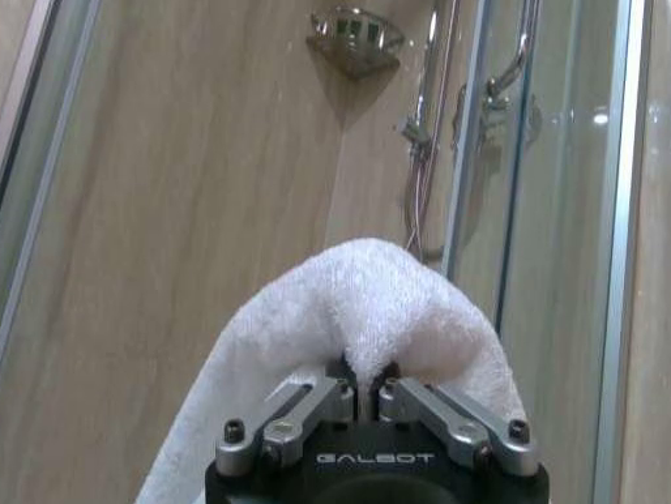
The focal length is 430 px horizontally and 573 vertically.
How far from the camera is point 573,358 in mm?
747

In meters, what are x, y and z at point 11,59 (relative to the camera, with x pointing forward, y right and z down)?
(0.845, -0.653, -0.291)

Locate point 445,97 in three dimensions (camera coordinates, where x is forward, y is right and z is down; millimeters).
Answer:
(1127, 298, -313)

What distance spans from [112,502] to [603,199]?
1.136 metres

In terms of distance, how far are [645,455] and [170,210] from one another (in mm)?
1031

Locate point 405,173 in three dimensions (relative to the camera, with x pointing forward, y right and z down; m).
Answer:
(1.182, 0.197, -0.167)

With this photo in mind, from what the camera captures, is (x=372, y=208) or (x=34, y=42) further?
(x=372, y=208)

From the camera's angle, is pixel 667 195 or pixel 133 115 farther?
pixel 133 115

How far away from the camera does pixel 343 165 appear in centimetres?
137.9

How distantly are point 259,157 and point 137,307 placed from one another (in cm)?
44.4

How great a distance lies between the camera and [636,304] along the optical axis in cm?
70.0

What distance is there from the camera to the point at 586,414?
71.2 cm

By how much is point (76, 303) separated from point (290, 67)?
0.754 meters

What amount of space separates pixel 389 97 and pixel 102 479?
1.069 metres

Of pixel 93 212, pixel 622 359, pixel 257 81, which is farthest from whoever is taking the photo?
pixel 257 81

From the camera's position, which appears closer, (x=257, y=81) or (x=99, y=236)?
(x=99, y=236)

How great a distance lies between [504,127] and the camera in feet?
1.653

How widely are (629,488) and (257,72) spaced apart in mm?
1104

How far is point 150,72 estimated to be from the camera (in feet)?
3.360

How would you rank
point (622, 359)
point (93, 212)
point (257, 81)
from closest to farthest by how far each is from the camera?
point (622, 359), point (93, 212), point (257, 81)

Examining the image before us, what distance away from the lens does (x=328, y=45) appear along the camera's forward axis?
1.341 meters

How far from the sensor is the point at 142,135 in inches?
39.88

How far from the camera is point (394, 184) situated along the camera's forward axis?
1198 millimetres
